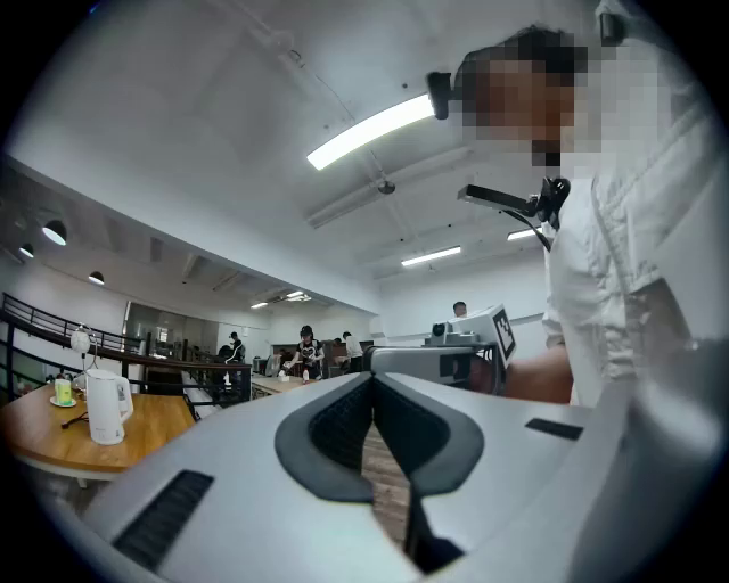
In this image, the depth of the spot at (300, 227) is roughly 2807 millimeters.
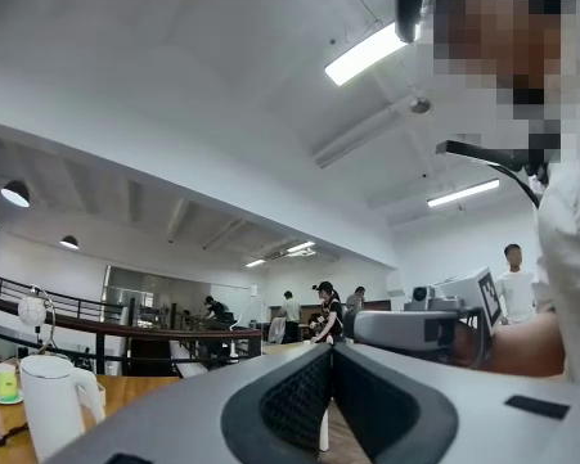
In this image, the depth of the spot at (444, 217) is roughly 3424 millimeters.
